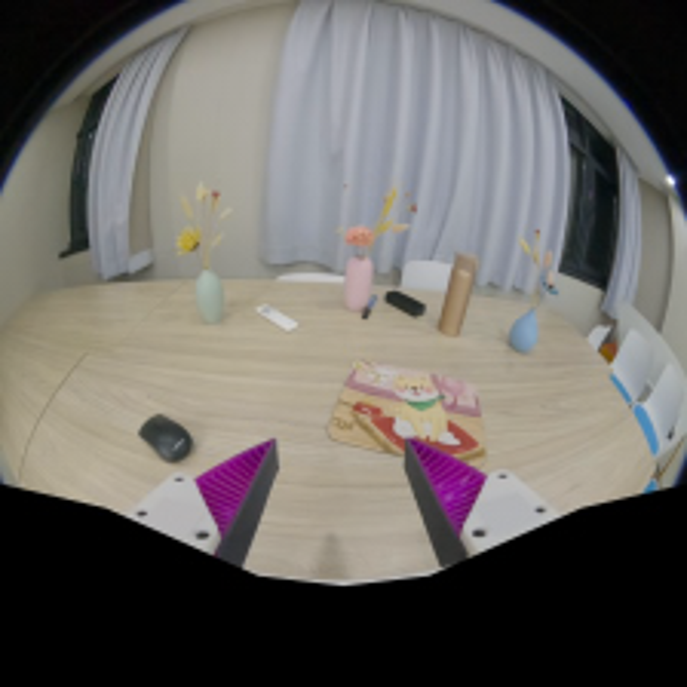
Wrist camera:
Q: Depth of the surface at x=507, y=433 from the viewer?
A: 0.396 meters
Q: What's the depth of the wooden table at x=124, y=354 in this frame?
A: 0.469 meters
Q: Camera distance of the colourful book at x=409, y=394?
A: 0.470 meters
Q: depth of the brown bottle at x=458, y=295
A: 0.611 meters
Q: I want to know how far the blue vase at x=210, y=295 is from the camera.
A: 0.558 meters
